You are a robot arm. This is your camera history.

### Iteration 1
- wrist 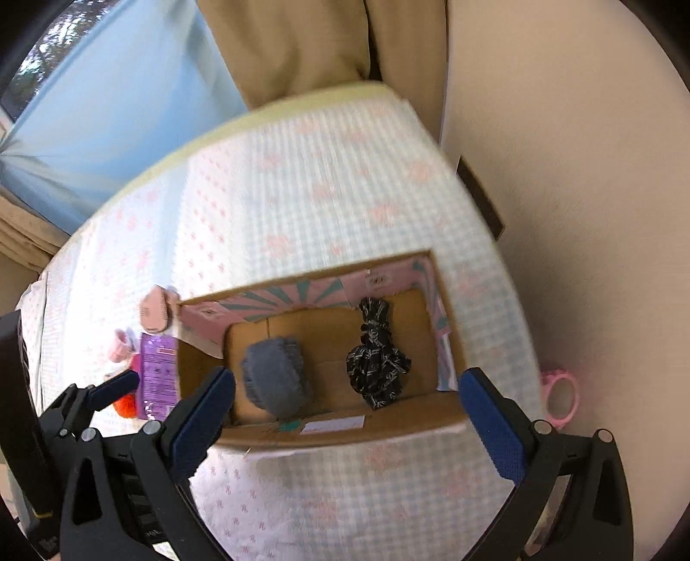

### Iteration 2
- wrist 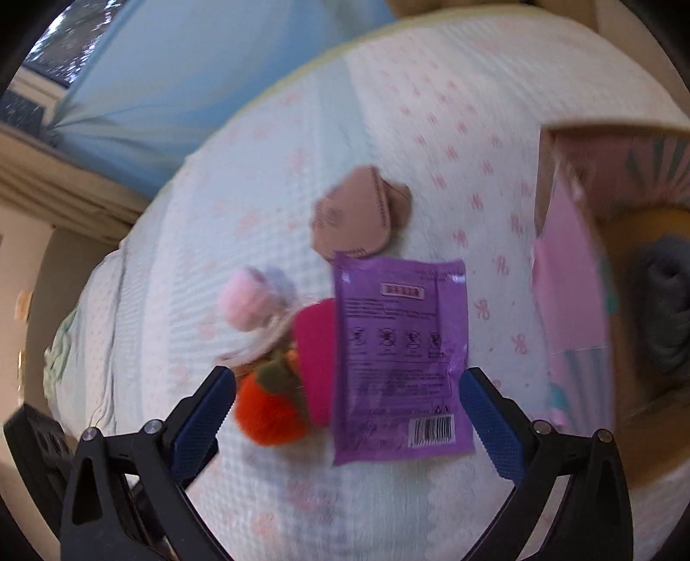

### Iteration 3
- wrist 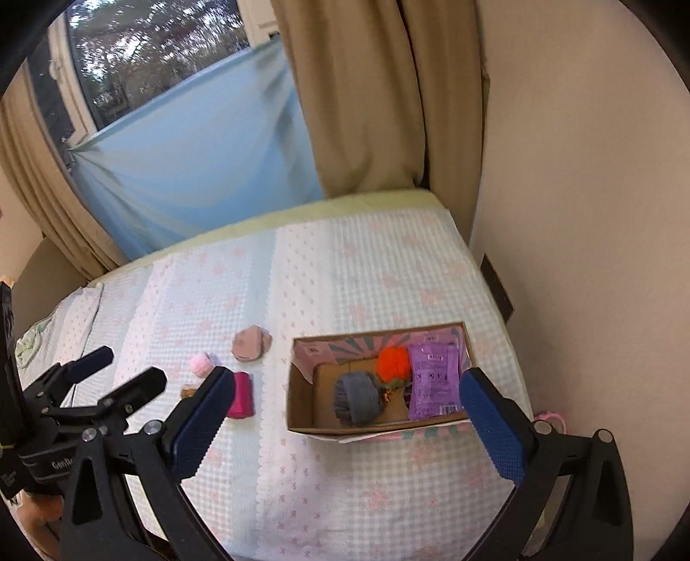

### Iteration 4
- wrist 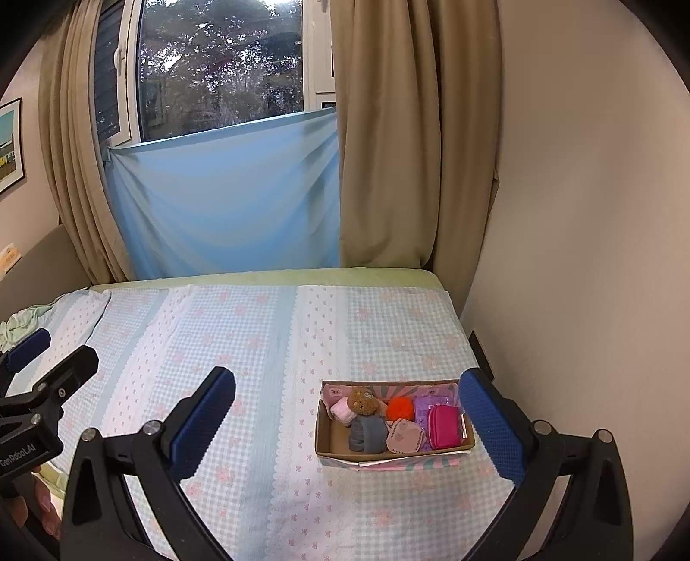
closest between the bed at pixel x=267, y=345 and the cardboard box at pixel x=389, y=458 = the cardboard box
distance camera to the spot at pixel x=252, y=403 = 58 cm
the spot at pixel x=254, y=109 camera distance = 85 cm
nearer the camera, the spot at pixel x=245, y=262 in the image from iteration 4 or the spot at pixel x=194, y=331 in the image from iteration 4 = the spot at pixel x=194, y=331 in the image from iteration 4
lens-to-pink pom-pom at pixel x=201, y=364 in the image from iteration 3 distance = 51 cm
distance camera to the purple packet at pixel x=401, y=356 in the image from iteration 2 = 16 cm
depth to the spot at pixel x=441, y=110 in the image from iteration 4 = 69 cm
